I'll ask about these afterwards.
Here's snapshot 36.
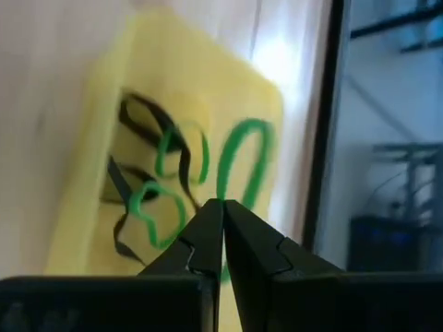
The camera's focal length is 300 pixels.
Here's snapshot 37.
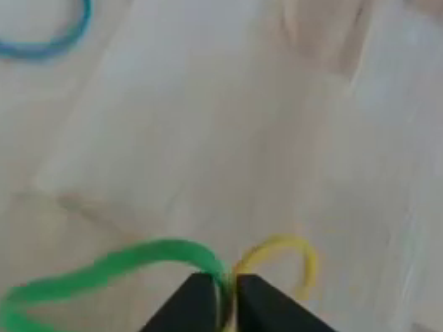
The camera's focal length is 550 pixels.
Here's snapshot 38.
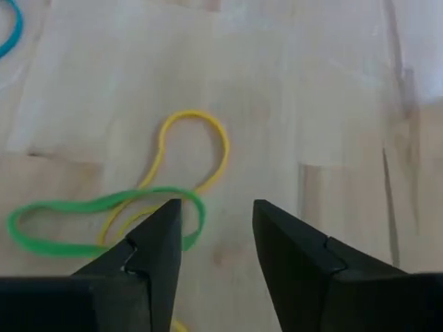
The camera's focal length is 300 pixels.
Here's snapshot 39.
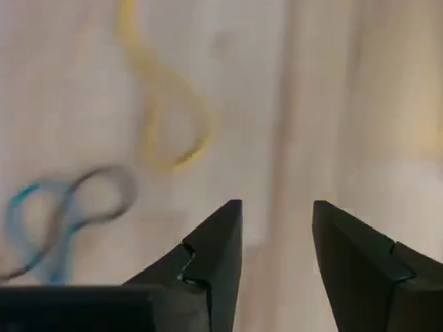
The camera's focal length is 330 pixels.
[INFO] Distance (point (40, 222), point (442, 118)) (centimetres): 24.2
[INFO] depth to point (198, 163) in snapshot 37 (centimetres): 18.1
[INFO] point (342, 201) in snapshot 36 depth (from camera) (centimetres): 237.5
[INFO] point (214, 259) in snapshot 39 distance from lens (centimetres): 6.7
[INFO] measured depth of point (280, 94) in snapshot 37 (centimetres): 20.2
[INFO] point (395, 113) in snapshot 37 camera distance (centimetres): 21.5
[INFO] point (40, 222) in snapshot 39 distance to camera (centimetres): 17.5
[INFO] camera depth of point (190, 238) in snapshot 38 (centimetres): 12.5
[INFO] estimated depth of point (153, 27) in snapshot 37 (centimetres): 19.7
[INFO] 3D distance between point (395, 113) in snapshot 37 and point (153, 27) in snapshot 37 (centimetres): 9.6
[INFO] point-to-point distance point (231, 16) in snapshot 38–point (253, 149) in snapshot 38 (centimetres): 7.7
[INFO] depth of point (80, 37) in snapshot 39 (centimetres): 16.8
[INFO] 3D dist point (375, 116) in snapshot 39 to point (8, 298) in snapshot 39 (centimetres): 20.2
